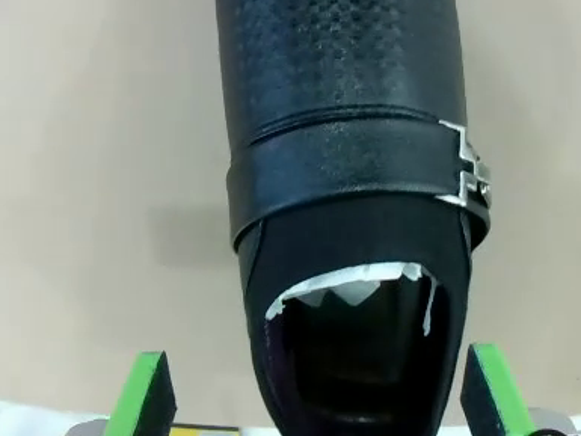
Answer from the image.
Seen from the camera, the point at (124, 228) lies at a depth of 0.25 metres.
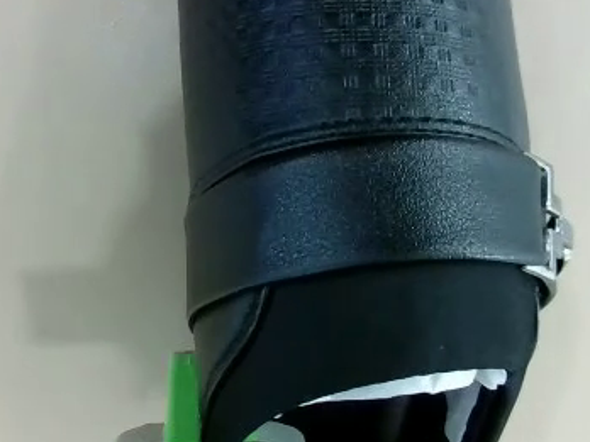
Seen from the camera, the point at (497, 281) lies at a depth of 0.11 metres.
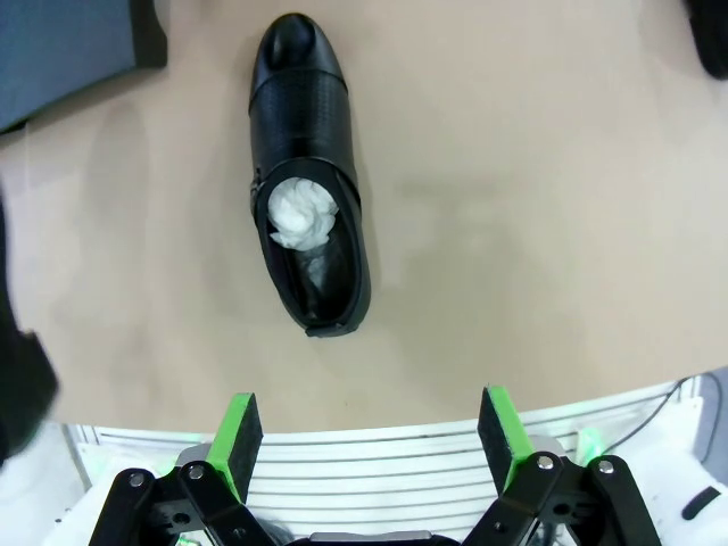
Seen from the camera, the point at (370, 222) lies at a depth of 0.36 metres.
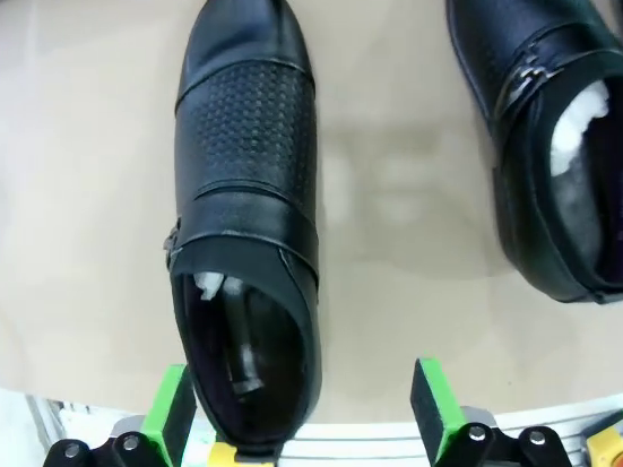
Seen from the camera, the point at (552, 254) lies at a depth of 0.18 metres.
